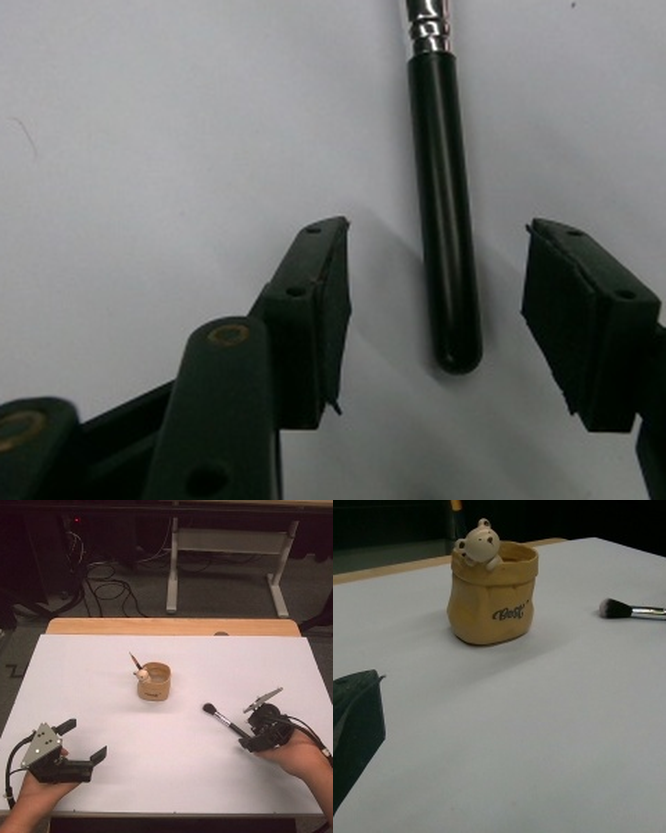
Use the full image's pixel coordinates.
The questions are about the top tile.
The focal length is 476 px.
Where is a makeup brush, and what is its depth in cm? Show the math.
Position in the image: (442, 195)
Edges: (418, 176), (466, 171)
Size in the image = sqrt((466 - 418)**2 + (176 - 171)**2) = 48 px
True size ~ 1.1 cm
Distance from the camera = focal length * true size / size in the image = 476 * 1.1 / 48 = 10.9 cm
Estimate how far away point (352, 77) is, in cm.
12.2
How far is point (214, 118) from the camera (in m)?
0.121
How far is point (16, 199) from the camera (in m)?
0.119
